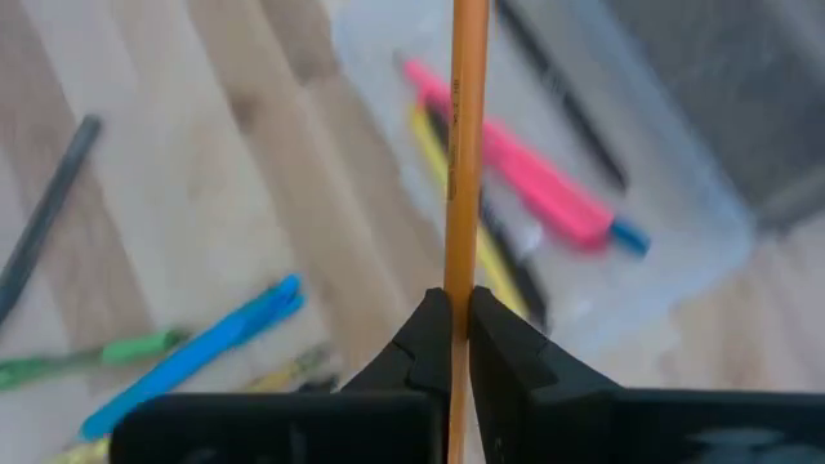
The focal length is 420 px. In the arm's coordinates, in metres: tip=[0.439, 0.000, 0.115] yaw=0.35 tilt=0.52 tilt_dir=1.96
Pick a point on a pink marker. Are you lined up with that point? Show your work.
Pink marker: pixel (517, 164)
Going straight down, the gripper lands at: (435, 304)
Offset right in the image ≈ 0.046 m
Offset up in the image ≈ 0.077 m
Image right, in the arm's axes = (cos(yaw), sin(yaw)) = (cos(0.35), sin(0.35)) = (0.939, 0.343)
Image up, in the arm's axes = (-sin(yaw), cos(yaw)) = (-0.343, 0.939)
Move = offset right × image right + offset up × image up = 0.046 × (0.939, 0.343) + 0.077 × (-0.343, 0.939) = (0.017, 0.088) m
Target = tip + move = (0.439, 0.000) + (0.017, 0.088) = (0.456, 0.088) m
Length of the move = √(0.017² + 0.088²) = 0.090 m
Lined up (within 0.02 m)? 0.090 ≥ 0.02, so no
